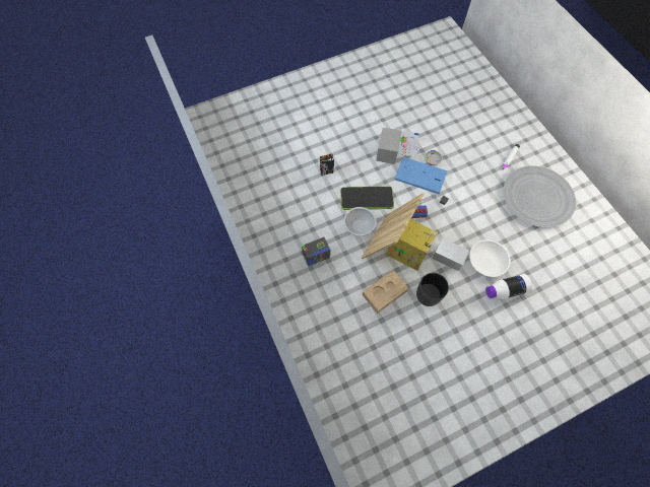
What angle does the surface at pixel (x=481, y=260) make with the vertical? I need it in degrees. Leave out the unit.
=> 88
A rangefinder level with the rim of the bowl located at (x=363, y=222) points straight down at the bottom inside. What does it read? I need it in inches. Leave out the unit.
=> 1.0
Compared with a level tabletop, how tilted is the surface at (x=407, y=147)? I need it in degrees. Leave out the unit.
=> 0
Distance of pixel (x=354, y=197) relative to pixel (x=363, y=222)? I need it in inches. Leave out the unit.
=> 3.1
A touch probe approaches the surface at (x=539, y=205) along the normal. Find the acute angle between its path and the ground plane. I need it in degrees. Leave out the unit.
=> 90
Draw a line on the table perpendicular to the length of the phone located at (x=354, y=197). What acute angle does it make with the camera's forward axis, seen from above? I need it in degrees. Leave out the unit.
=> 1
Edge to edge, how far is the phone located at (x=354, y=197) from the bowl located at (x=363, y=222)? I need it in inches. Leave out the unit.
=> 0.7
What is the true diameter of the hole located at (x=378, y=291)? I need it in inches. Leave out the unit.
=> 1.2
